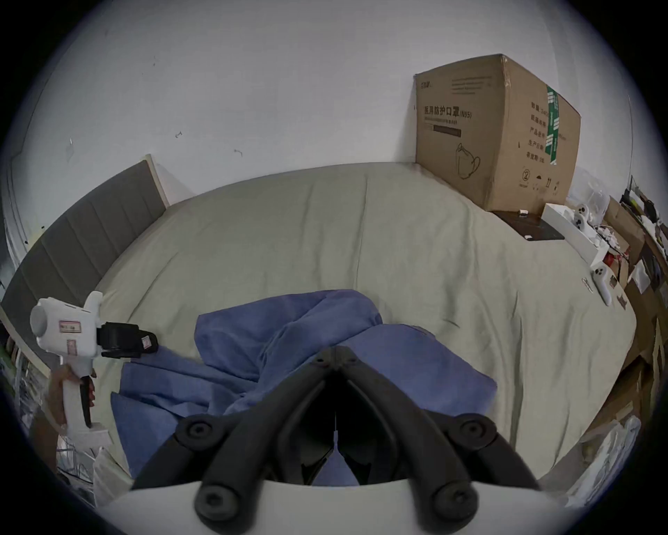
- Need the farther of pixel (281, 250) and pixel (250, 170) from the camera. Reply in plain English.
- Pixel (250, 170).
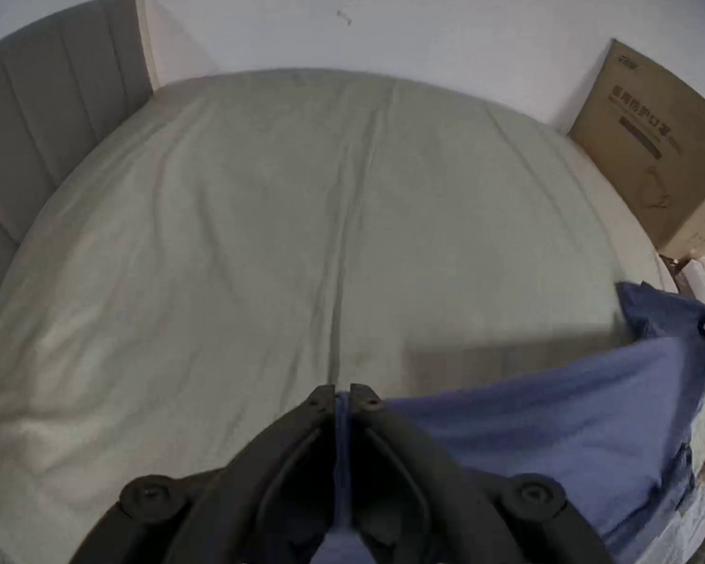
- Need the farther of pixel (220, 169) and pixel (232, 272) from the camera. Reply in plain English.
- Pixel (220, 169).
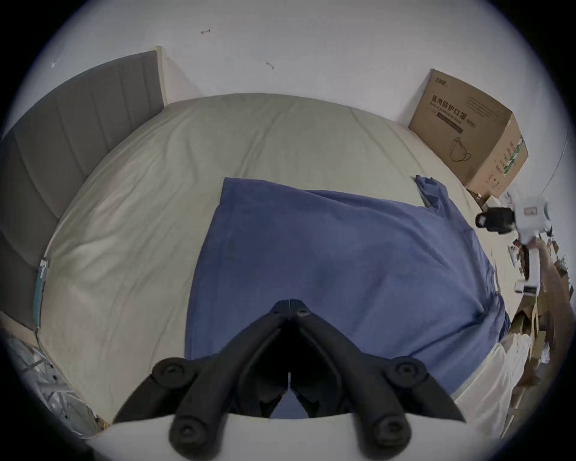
- Need the farther of pixel (191, 116) and pixel (306, 186) from the camera. Reply in plain English.
- Pixel (191, 116).
